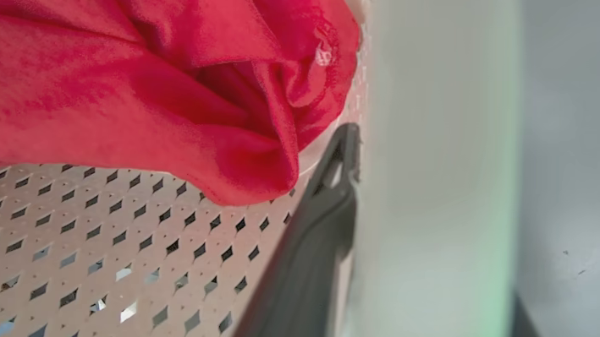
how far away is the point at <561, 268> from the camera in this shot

Somewhere near 44.4 cm.

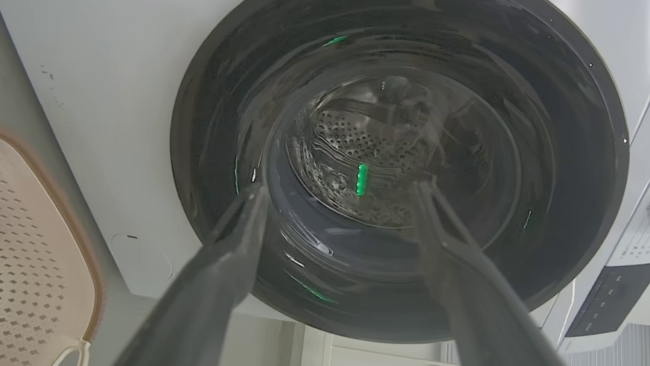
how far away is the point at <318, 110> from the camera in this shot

Somewhere near 44.7 cm.

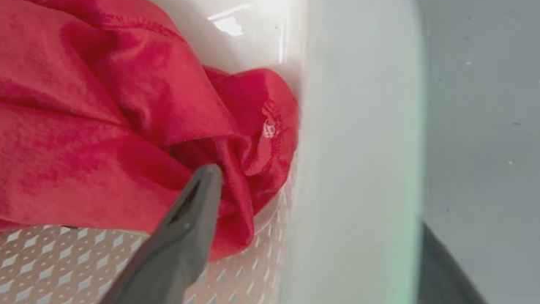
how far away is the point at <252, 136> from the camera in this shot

Somewhere near 19.4 cm.

